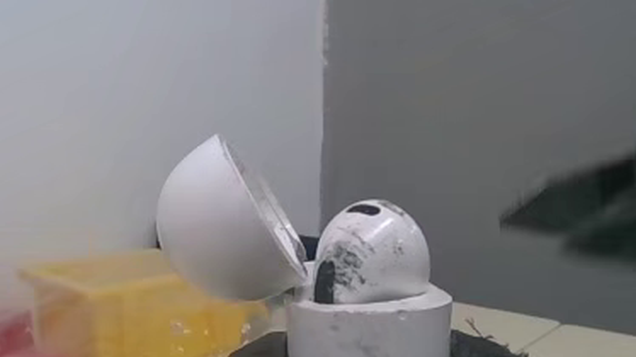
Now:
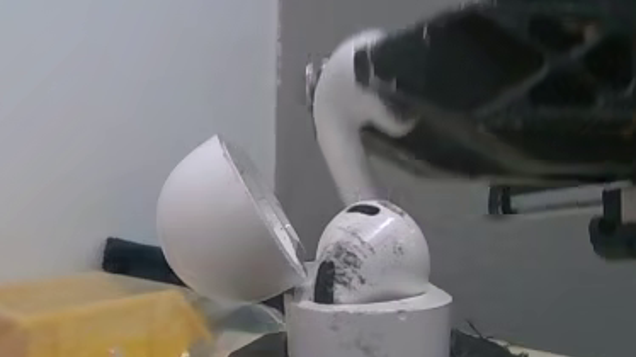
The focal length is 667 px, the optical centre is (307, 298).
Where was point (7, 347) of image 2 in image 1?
[76, 319]
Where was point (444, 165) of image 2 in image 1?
moved
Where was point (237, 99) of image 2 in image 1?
[285, 79]
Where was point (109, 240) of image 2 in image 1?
hidden
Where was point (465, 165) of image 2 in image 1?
moved
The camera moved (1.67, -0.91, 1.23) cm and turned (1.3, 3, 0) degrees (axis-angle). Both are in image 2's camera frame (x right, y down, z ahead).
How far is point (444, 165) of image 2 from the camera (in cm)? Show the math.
Same point in image 1: it moved, so can't triangulate
Estimated depth ≈ 10.4 cm
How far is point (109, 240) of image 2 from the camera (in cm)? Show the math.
Same point in image 1: hidden, so can't triangulate
Estimated depth ≈ 74.7 cm
